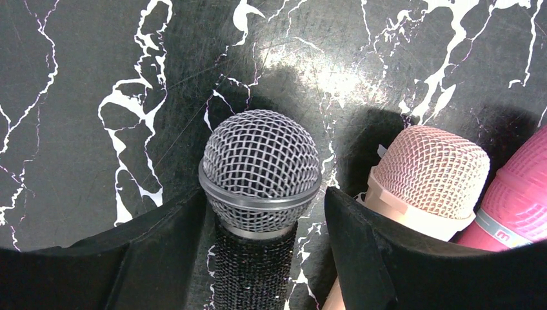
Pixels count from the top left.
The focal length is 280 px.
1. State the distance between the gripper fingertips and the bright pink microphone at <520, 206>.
13.6 centimeters
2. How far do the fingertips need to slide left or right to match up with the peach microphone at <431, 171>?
7.1 centimeters right
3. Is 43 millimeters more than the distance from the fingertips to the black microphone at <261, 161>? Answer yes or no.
no
